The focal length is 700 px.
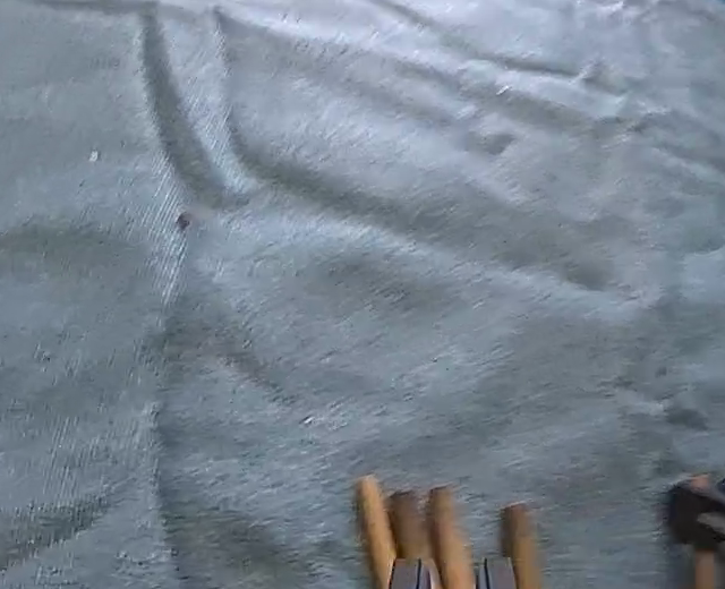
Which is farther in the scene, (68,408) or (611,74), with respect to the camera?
(611,74)

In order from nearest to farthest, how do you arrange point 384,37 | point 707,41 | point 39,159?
point 39,159
point 384,37
point 707,41

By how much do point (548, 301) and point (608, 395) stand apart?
0.039 m

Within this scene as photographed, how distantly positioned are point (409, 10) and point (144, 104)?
13.9cm

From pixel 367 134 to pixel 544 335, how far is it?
10.0 centimetres

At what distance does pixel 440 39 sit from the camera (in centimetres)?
30.6

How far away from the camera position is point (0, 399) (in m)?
0.172

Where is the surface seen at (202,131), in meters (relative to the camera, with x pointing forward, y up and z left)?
(0.240, 0.059, 0.058)

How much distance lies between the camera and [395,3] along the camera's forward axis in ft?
1.030

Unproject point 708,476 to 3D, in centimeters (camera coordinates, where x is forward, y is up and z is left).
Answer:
(21.2, -6.1, -11.9)

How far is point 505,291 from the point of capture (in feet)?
0.762

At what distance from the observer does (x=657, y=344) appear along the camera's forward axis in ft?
0.779

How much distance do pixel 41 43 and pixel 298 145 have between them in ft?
0.390

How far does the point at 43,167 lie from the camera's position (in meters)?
0.217

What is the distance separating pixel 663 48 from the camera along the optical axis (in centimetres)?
36.5

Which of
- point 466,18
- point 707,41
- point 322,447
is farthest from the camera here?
point 707,41

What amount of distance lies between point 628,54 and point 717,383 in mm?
200

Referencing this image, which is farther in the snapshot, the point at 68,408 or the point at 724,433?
the point at 724,433

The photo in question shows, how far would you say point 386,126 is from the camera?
0.263 meters

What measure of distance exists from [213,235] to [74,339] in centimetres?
5.5

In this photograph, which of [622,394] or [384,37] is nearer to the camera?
[622,394]

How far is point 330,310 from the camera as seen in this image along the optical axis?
212 mm

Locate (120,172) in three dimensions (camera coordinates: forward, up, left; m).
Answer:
(0.222, 0.042, 0.081)
